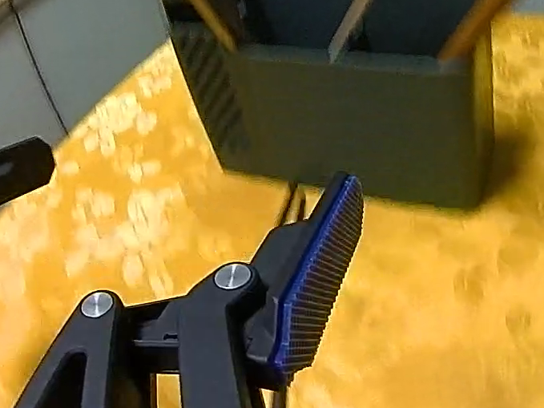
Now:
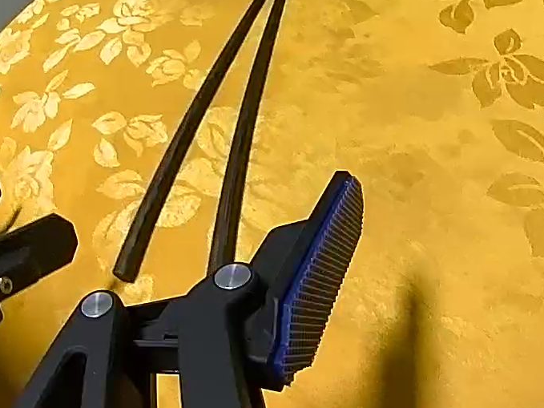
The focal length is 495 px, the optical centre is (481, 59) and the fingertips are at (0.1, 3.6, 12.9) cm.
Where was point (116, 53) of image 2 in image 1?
[138, 276]
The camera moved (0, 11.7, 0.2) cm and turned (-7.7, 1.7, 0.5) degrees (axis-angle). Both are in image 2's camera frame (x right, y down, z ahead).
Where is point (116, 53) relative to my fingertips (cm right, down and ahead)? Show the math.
Match in image 1: (138, 276)
Lens distortion: too large to triangulate
Depth by eye ≈ 25.4 cm
Right of the camera ≈ -23.4 cm
Down from the camera ≈ -0.4 cm
Offset = (right, down, depth) - fingertips = (-23.4, -0.4, 25.4) - (0.1, 3.6, 12.9) = (-23.5, -4.0, 12.5) cm
Would closing now pinch that exact spot? no
